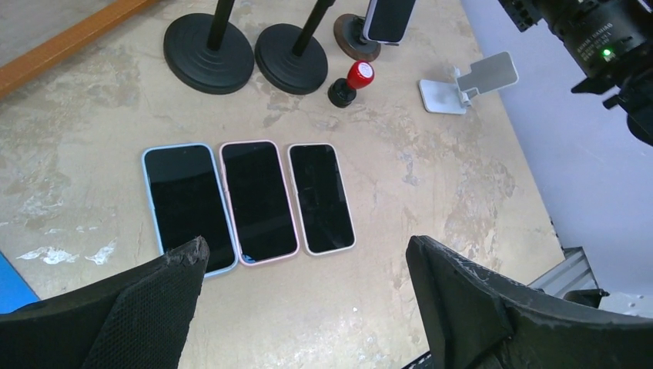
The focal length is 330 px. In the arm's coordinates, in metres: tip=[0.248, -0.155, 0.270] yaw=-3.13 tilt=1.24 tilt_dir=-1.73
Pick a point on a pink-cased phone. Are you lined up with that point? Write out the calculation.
Pink-cased phone: at (246, 263)
Going straight down, the gripper lands at: (216, 283)
Error right in the image ~ 0.027 m
Error up in the image ~ 0.023 m
Image right, in the arm's axes = (cos(yaw), sin(yaw)) = (cos(-3.13), sin(-3.13)) = (-1.000, -0.012)
Image up, in the arm's axes = (-sin(yaw), cos(yaw)) = (0.012, -1.000)
Move = error right * image right + error up * image up = 0.027 * (-1.000, -0.012) + 0.023 * (0.012, -1.000) = (-0.027, -0.023) m
Goal = tip + move = (0.248, -0.155) + (-0.027, -0.023) = (0.221, -0.178) m
Distance to move = sqrt((-0.027)**2 + (-0.023)**2) = 0.035 m
Lined up (within 0.02 m)? 0.035 >= 0.02, so no
